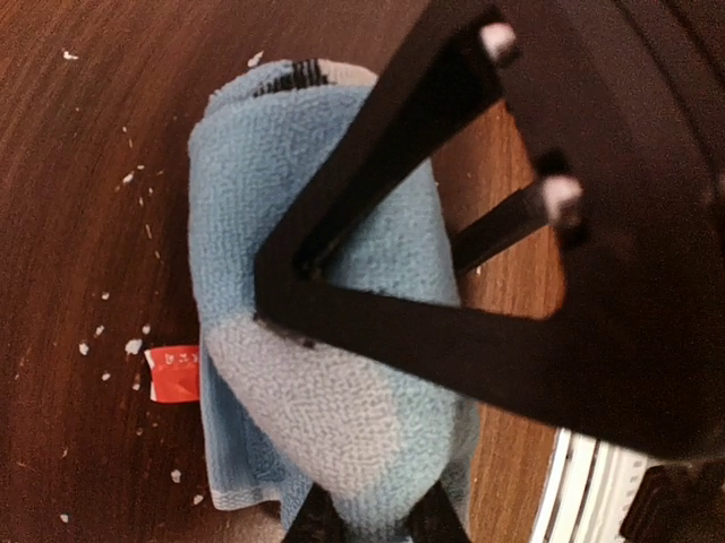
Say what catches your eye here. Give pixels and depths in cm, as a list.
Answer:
- light blue towel (283, 170): 6.8 cm
- roll (374, 523): 6.4 cm
- red label (173, 373): 9.2 cm

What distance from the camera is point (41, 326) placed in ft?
0.262

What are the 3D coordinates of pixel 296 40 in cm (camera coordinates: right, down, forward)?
(-2.9, -9.3, 12.4)

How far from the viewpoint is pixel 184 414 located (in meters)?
0.097

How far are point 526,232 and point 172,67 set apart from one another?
13.0 cm

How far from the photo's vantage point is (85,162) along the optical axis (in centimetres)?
8.9

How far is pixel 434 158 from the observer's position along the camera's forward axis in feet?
0.479

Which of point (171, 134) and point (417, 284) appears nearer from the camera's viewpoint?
point (417, 284)

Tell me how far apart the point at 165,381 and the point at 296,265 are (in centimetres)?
5.8

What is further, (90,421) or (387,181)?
(90,421)

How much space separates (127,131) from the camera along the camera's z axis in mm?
95

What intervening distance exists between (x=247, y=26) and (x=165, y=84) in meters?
0.040

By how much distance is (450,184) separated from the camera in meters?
0.148

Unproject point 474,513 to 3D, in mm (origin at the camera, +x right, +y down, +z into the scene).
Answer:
(43, 98, 138)

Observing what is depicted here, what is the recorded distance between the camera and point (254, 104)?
0.068m

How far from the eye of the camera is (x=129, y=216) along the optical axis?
0.095 meters

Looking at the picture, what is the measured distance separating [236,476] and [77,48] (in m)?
0.150
